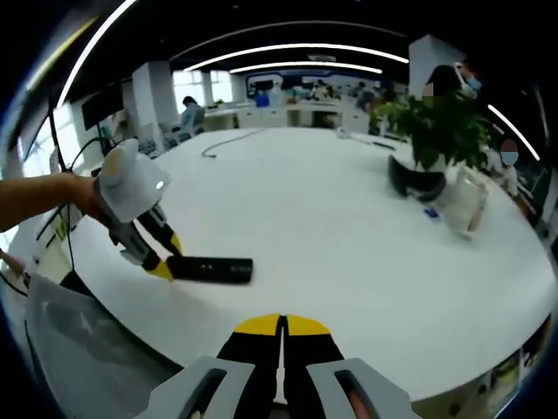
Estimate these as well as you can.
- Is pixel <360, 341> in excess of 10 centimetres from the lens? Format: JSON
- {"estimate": true}
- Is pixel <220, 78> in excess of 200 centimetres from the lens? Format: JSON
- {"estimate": true}
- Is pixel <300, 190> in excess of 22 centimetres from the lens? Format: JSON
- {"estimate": true}
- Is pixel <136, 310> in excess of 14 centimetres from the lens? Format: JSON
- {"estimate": true}
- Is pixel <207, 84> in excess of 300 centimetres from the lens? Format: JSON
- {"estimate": true}
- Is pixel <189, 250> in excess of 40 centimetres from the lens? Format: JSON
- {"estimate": false}
